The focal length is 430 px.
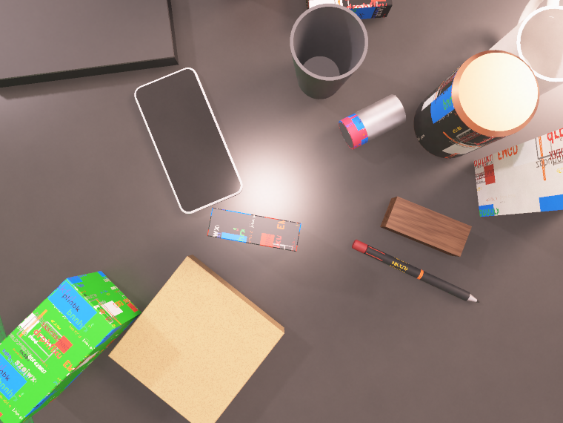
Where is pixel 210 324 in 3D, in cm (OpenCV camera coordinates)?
(-7.1, 11.2, 42.9)

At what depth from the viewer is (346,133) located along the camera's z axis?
1.468ft

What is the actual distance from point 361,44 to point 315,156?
0.123 metres

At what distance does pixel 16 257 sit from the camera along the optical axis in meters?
0.459

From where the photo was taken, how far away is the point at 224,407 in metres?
0.425

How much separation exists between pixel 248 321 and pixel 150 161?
0.651 ft

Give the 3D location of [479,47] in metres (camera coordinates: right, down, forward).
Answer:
(0.216, -0.179, 0.476)

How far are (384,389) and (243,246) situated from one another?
21.1cm

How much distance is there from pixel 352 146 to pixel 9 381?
1.266 ft

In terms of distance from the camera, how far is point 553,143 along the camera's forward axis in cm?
33.4

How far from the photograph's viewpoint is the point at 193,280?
0.431 m

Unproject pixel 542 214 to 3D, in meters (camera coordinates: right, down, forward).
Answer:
(0.281, 0.003, 0.467)

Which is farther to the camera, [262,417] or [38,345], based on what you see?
[262,417]

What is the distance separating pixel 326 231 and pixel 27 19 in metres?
0.382

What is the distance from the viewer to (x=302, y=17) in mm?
387

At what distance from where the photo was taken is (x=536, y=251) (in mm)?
465

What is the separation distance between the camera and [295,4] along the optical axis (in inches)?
18.76

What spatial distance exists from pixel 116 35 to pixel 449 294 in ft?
1.448

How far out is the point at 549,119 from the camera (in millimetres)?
472
